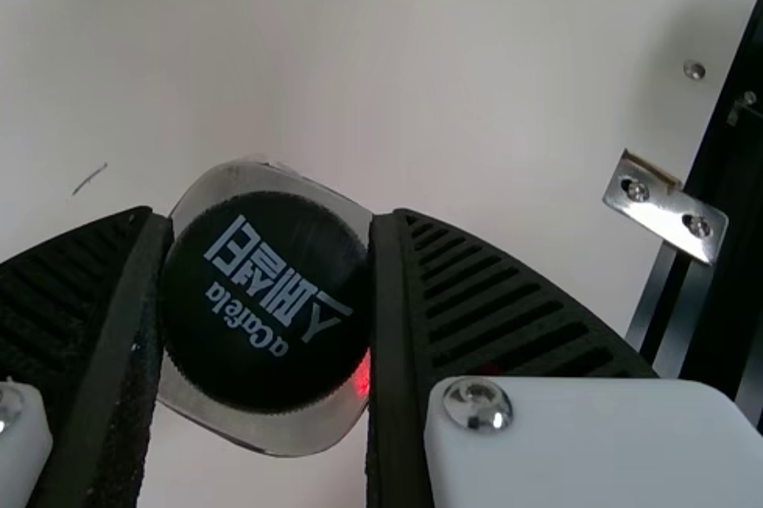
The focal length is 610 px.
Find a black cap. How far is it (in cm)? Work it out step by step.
Location: (263, 290)
Opposite edges: (264, 192), (264, 412)
Size in pixels = 412 - 192 = 220 px
True size ~ 3.9 cm
Depth = focal length * true size / size in pixels = 610 * 3.9 / 220 = 10.8 cm
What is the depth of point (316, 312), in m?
0.11
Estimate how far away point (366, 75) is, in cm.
35.7
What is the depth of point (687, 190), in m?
0.36
